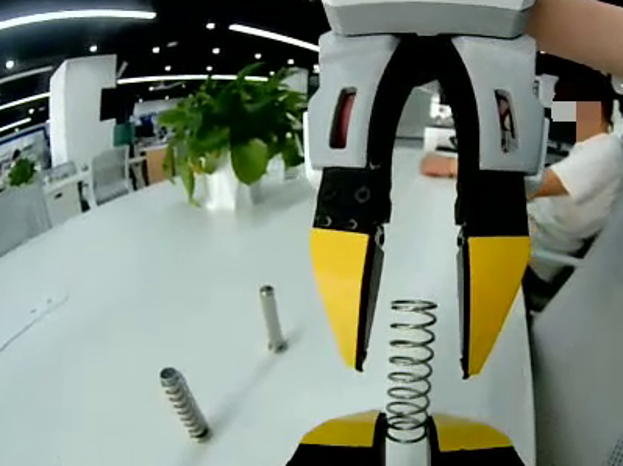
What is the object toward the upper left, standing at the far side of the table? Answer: It is a leafy green plant in a white pot.
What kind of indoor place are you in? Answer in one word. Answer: Office
Can you tell how far point column 284, row 413 is from the camera, in mm? Answer: roughly 203 mm
For point column 292, row 254 and the bare pin at pixel column 270, row 317, which is farther from the camera? Answer: point column 292, row 254
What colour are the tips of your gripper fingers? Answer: Yellow with black
Estimate the distance that separates the bare pin at pixel column 270, row 317 and point column 292, row 254. [mm] Answer: roughly 201 mm
Of point column 508, row 108 and point column 622, row 285, which lies nearer to the camera? Answer: point column 508, row 108
